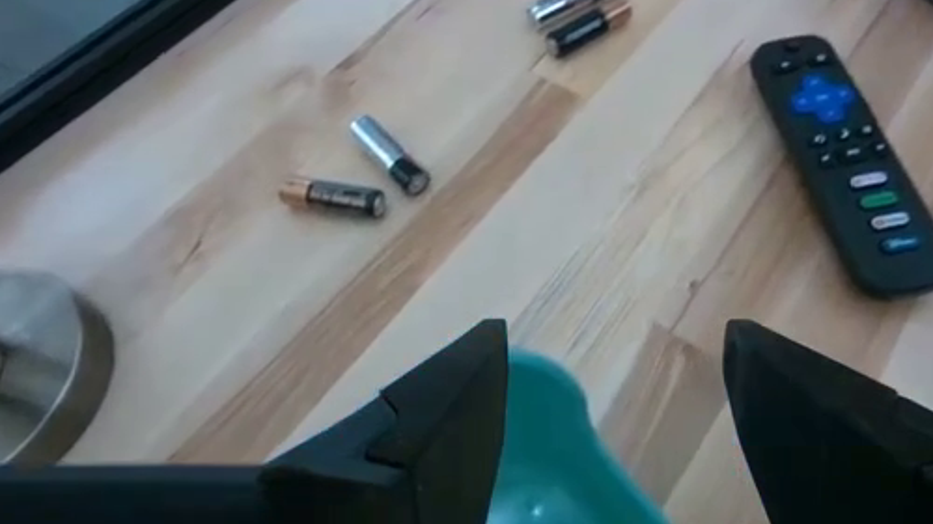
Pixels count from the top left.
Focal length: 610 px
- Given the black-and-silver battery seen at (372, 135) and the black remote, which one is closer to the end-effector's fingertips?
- the black remote
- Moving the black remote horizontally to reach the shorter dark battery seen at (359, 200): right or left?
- left
